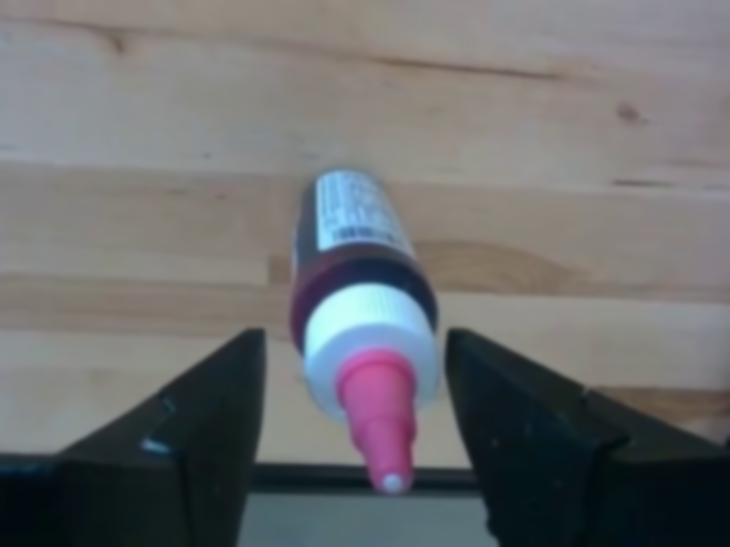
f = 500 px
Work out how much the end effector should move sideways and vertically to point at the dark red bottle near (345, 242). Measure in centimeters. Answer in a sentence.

Centering the claw on the dark red bottle near (345, 242) means moving it 0.5 cm left and 2.0 cm up.

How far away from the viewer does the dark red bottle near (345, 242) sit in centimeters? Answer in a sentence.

The dark red bottle near (345, 242) appears at a camera distance of 11.9 cm.

